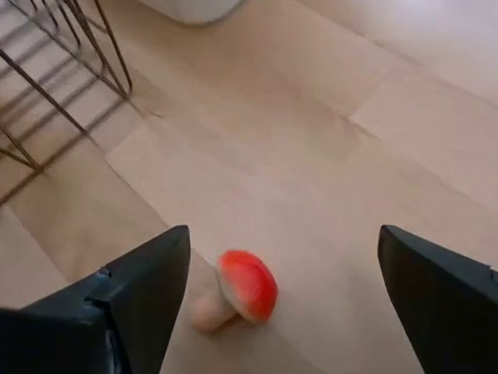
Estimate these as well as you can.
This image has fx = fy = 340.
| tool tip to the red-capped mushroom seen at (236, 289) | 2.6 centimeters |
